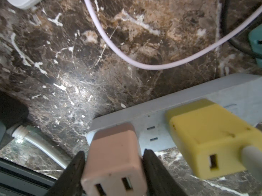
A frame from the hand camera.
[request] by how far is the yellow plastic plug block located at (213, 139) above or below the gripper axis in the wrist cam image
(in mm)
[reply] up by 31 mm
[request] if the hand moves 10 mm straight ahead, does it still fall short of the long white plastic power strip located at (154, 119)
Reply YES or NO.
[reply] YES
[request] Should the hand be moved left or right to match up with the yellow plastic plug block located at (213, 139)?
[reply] right
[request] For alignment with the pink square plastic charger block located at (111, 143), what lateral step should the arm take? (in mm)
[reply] left by 4 mm
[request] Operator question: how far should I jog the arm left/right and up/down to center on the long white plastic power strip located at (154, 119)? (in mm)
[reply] right by 36 mm, up by 12 mm
